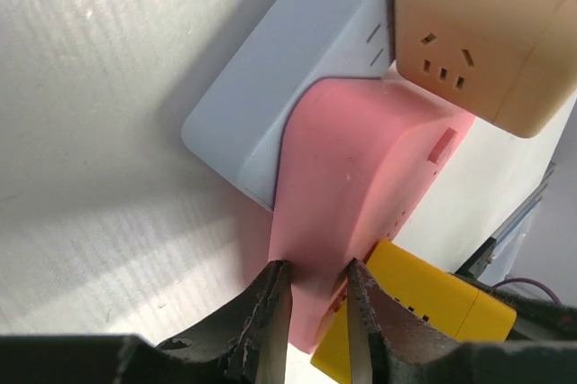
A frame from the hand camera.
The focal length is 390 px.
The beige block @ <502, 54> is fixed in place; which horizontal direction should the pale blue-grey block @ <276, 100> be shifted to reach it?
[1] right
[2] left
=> 1
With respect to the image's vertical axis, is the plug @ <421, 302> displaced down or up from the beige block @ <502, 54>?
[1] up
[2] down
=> 2
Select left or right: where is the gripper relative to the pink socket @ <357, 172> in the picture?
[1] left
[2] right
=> 1
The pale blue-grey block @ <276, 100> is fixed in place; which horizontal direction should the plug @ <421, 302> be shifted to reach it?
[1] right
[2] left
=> 2
